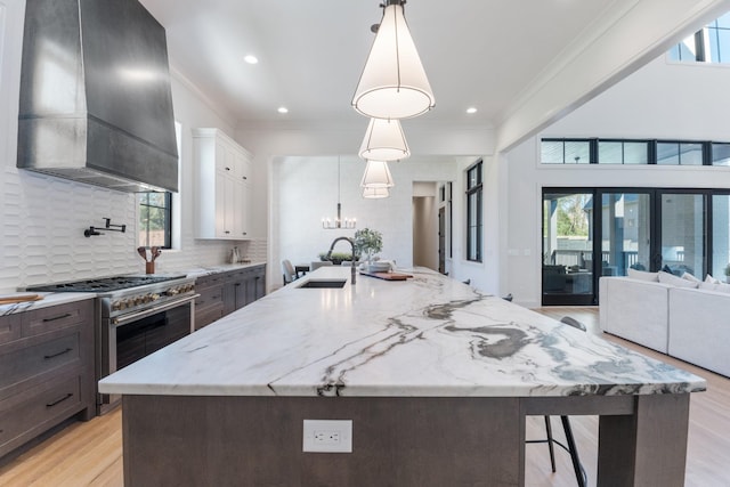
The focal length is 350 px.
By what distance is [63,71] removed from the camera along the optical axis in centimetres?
221

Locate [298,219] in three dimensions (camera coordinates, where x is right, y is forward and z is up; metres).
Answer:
(-1.85, 9.62, 0.66)

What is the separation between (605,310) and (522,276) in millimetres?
1919

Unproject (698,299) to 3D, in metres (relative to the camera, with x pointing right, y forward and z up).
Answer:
(3.20, 3.33, -0.54)

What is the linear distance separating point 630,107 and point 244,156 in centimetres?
698

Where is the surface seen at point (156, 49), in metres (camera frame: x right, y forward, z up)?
(-1.85, 3.08, 1.72)

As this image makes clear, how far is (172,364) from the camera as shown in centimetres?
87

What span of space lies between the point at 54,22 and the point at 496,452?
3.32m

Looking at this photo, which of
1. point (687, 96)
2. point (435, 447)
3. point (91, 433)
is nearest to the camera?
point (435, 447)

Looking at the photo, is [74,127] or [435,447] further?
[74,127]

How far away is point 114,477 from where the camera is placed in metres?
1.77

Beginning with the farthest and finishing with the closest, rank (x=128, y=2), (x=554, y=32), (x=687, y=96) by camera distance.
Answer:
1. (x=687, y=96)
2. (x=554, y=32)
3. (x=128, y=2)

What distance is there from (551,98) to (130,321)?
4792 mm

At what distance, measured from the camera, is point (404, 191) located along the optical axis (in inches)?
379

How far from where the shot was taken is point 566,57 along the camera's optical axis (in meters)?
3.73

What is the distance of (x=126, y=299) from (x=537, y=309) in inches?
249

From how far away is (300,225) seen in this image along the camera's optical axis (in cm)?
961

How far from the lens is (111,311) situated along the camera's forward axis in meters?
2.32

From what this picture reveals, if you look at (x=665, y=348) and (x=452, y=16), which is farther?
(x=665, y=348)

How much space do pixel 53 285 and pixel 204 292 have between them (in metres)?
1.45

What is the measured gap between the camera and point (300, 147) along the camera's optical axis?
5.96 meters

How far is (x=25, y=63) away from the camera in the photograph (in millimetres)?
2273
